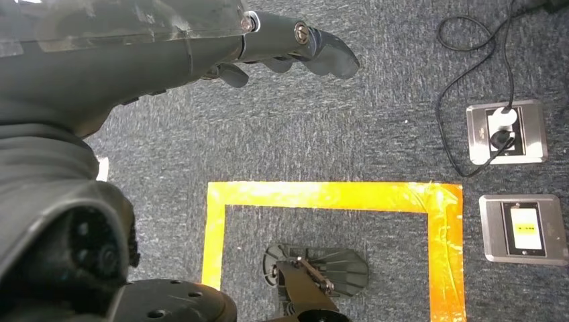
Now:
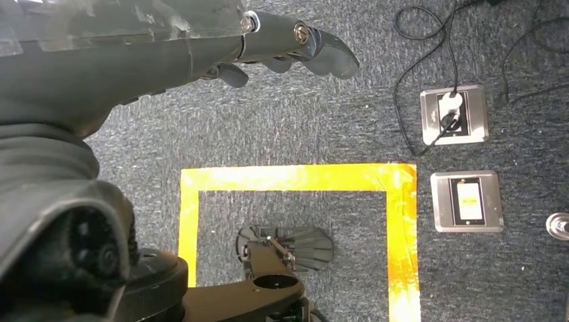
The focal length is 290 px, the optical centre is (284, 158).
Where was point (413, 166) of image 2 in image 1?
[459, 187]
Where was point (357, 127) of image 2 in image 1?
[395, 143]
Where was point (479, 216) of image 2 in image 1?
[538, 246]
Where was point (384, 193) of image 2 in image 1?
[426, 215]
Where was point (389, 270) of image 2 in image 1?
[431, 300]
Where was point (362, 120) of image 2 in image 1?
[401, 136]
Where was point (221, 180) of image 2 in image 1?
[249, 194]
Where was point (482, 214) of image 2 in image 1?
[541, 243]
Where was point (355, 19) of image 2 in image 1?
[394, 30]
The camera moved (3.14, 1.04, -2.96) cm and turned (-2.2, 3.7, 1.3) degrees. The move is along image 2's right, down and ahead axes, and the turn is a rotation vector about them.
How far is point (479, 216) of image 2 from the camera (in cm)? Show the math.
Same point in image 1: (538, 246)
Lens distortion: small
With the camera's turn undone = (538, 246) rotated by (2.2, -3.7, -1.3) degrees = (506, 225)
Shift in x = 506 - 479 = 27 px
Pixels from centre = 506 - 284 = 222 px
Depth = (focal length * move right - pixels from centre * move ahead) / shift = (290 * 3.14 - 222 * (-2.96)) / 27 = (910.6 - (-657.12)) / 27 = 1567.72 / 27 = 58.1 cm
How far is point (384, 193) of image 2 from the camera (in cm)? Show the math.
Same point in image 1: (426, 215)
Lens distortion: small
With the camera's turn undone = (426, 215) rotated by (2.2, -3.7, -1.3) degrees = (404, 199)
Shift in x = 404 - 384 = 20 px
Pixels from centre = 404 - 284 = 120 px
Depth = (focal length * move right - pixels from centre * move ahead) / shift = (290 * 3.14 - 120 * (-2.96)) / 20 = (910.6 - (-355.2)) / 20 = 1265.8 / 20 = 63.3 cm
